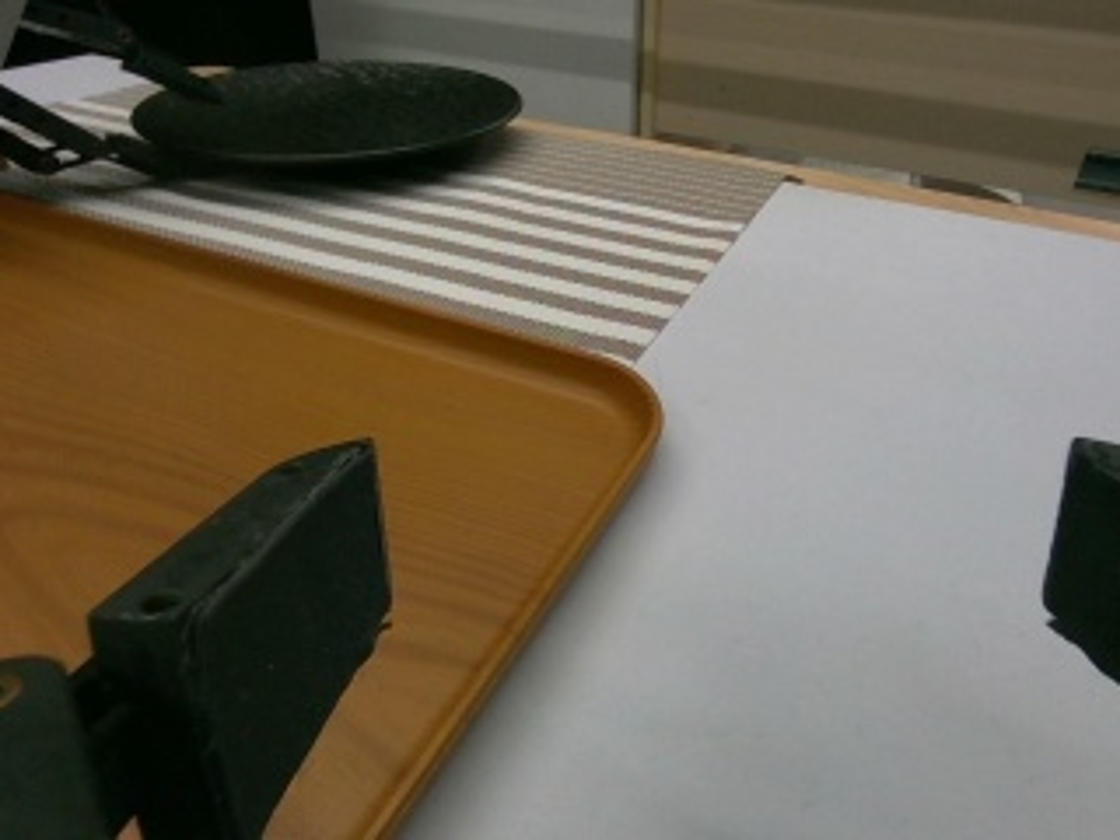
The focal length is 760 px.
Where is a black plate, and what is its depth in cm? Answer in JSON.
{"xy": [327, 113], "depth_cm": 46.0}
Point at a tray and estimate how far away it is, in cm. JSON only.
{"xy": [134, 365], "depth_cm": 24.3}
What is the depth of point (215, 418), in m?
0.22
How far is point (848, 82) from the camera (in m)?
1.34
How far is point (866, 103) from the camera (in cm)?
134.8
